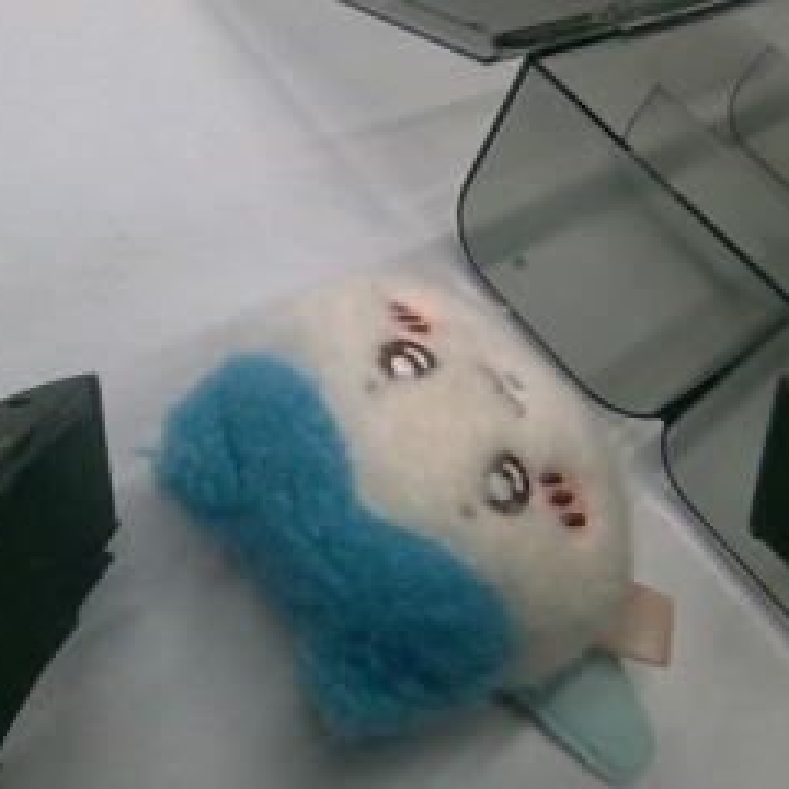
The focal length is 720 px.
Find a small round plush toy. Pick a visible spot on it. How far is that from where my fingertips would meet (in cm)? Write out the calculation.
Where the fingertips would meet: pixel (422, 407), depth ≈ 11.2 cm
Small round plush toy: pixel (419, 494), depth ≈ 8.4 cm
Forward = object depth - fingertip depth = 8.4 - 11.2 = -2.8 cm
Right of the fingertips ≈ -0.3 cm
Down from the fingertips ≈ 1.0 cm
Straight-line distance = √(forward² + right² + down²) = √((-2.8)² + (-0.3)² + 1.0²) = 3.0 cm
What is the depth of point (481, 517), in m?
0.09
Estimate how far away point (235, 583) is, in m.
0.10
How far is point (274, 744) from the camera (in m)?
0.10
